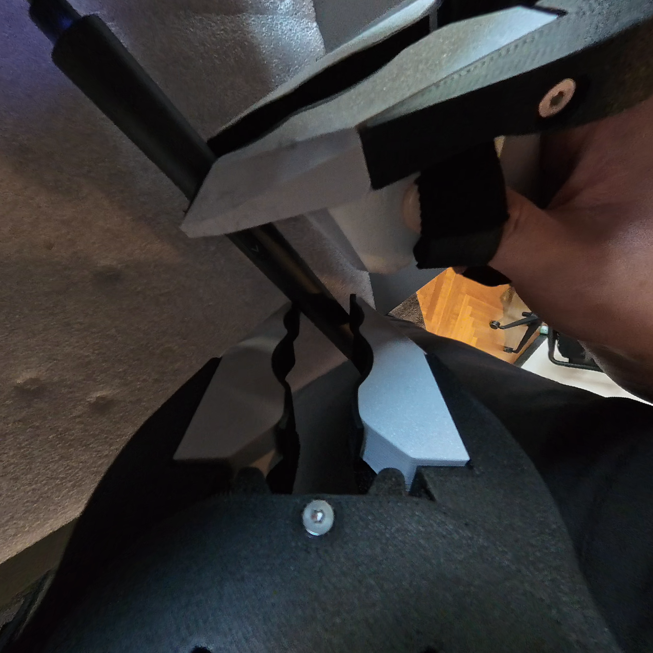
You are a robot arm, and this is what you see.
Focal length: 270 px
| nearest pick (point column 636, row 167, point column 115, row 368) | Point column 636, row 167 |
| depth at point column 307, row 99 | 8.9 centimetres |
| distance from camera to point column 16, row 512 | 11.0 centimetres |
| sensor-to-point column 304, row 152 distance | 6.7 centimetres |
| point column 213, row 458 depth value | 6.4 centimetres |
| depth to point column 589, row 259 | 8.1 centimetres |
